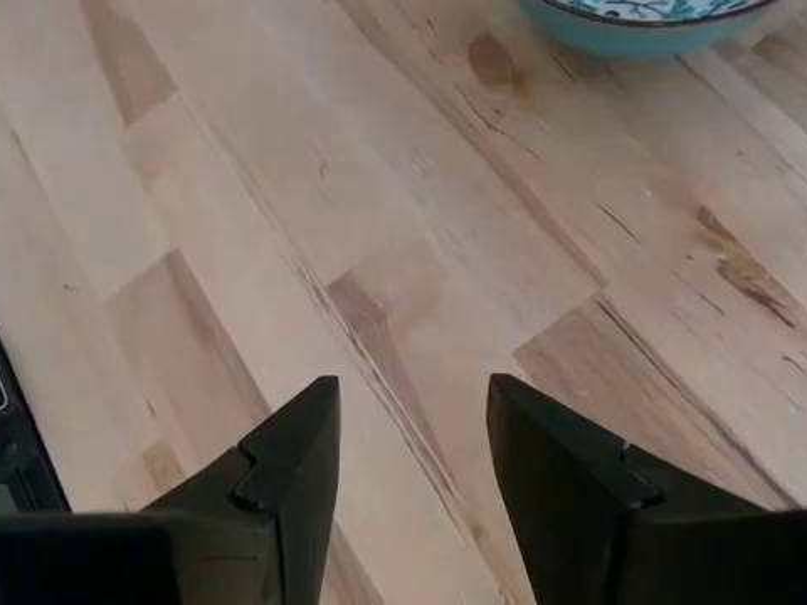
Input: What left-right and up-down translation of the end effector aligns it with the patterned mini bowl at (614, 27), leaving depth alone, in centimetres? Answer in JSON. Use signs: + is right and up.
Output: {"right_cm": 6.4, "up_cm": 7.6}
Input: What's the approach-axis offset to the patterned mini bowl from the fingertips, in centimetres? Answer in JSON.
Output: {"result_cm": 8.6}
